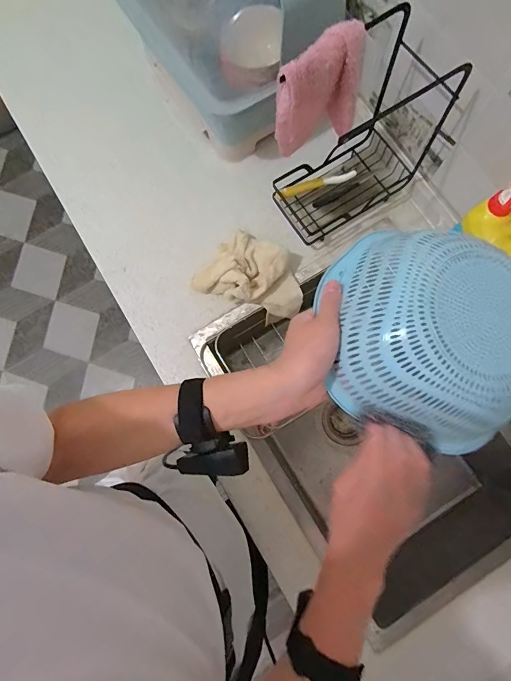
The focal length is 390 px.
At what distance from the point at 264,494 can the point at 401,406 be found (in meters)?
0.36

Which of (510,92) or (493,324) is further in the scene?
(510,92)

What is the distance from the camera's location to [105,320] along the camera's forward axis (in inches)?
59.20

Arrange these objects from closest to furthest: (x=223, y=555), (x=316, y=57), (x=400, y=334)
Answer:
1. (x=400, y=334)
2. (x=316, y=57)
3. (x=223, y=555)

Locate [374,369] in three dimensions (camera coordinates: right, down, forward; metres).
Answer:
(0.108, 0.026, 0.350)

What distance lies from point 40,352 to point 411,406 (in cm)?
151.7

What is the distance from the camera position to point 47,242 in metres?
1.56

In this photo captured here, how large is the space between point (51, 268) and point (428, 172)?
55.89 inches

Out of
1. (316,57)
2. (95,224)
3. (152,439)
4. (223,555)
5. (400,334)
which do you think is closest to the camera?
(400,334)

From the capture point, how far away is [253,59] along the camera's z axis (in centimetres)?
66.7

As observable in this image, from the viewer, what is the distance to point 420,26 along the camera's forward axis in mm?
567

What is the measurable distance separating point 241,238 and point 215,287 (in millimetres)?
102

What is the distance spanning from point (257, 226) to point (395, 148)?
11.90 inches

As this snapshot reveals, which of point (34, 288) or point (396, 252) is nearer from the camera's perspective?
point (396, 252)

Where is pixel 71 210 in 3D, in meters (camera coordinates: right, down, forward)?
(-0.366, -0.257, 0.765)

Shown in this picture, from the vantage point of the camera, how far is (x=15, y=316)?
1.54 metres

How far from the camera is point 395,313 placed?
33.9cm

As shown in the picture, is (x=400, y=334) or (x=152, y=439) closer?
(x=400, y=334)

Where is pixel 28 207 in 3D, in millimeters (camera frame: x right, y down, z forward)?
(-926, -543, 1576)

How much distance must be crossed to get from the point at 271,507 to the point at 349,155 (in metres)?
0.66

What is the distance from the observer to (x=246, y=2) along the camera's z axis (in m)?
0.62

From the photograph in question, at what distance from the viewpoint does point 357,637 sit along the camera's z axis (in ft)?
1.14

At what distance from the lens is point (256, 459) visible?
2.069 feet
